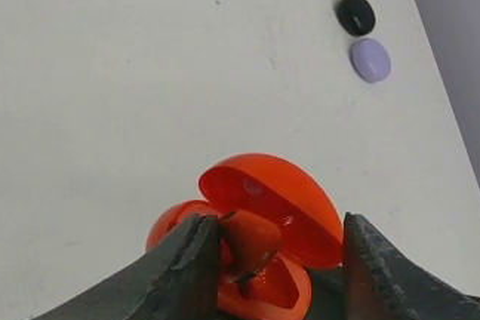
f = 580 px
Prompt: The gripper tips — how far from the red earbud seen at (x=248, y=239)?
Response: 0.008 metres

